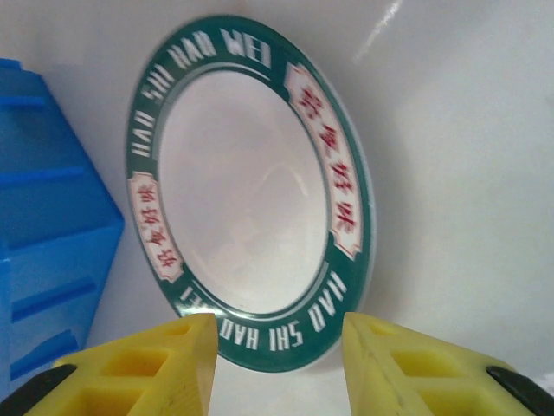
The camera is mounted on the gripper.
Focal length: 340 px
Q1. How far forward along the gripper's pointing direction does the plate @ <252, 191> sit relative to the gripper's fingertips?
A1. 8.8 centimeters.

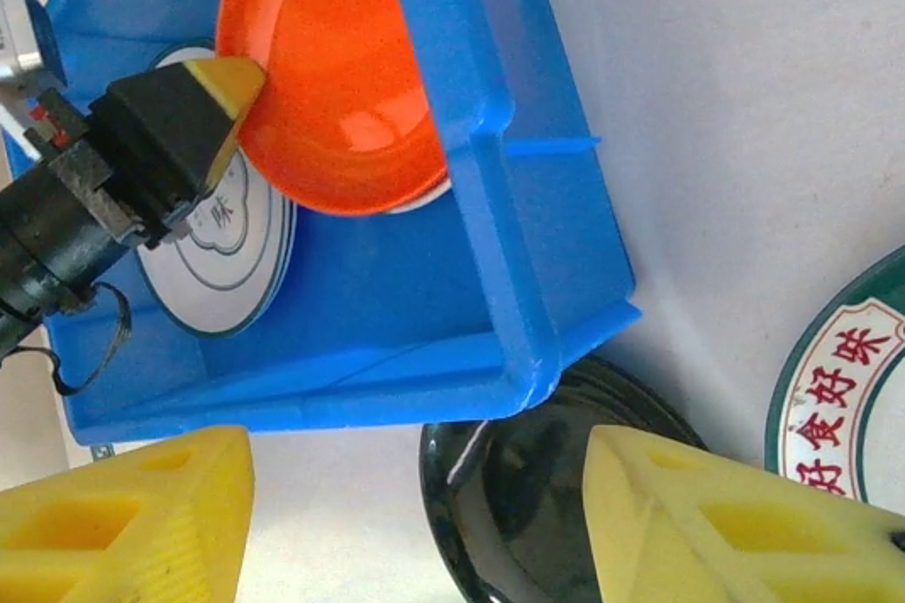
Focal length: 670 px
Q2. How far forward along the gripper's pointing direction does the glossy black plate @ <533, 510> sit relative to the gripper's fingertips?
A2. 13.5 centimeters.

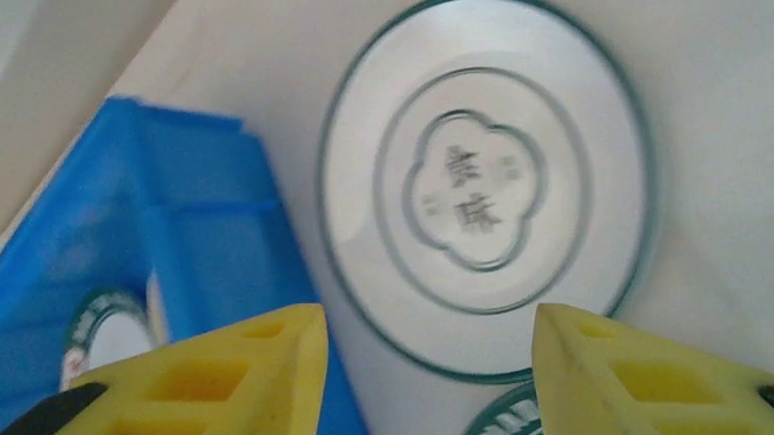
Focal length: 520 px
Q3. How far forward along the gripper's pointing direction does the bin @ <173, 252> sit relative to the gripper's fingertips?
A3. 12.5 centimeters.

